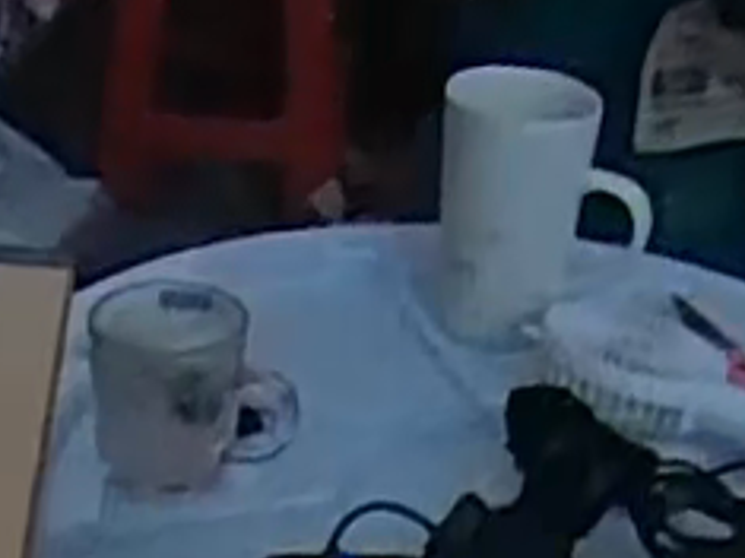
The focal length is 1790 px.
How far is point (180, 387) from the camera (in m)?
0.84
